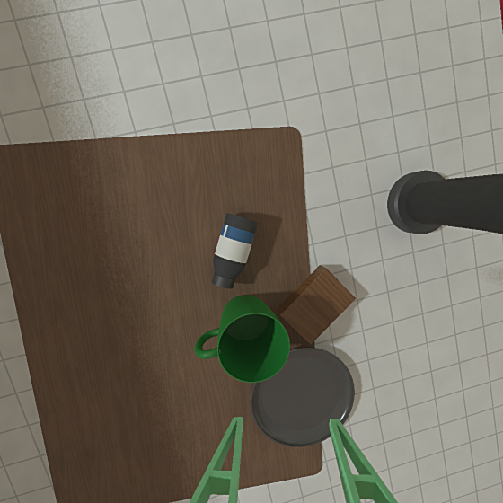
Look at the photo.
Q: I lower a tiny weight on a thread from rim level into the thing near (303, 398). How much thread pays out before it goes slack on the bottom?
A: 1.1 cm
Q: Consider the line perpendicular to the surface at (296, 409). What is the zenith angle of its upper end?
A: 0 degrees
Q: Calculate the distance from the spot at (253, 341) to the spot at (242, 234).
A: 16.0 cm
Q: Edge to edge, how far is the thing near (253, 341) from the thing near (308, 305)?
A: 0.9 cm
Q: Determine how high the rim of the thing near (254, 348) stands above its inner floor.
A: 9.7 cm
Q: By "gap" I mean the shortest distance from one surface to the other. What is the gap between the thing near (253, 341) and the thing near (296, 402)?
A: 3.5 cm
